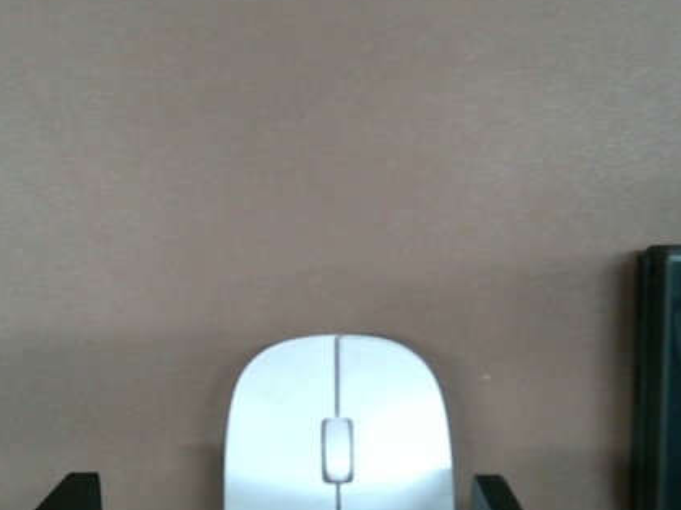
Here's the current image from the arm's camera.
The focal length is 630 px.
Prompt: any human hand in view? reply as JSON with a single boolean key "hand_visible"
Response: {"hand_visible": false}

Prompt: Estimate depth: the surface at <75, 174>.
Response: Around 17.3 centimetres.

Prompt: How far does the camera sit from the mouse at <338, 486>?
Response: Around 15.1 centimetres.

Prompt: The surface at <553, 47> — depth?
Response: The camera is 17.0 centimetres from the surface at <553, 47>.

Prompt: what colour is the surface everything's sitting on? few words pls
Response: greyish brown

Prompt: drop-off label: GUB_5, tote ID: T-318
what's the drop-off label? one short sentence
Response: The drop-off label is GUB_5.

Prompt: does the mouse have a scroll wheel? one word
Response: Yes

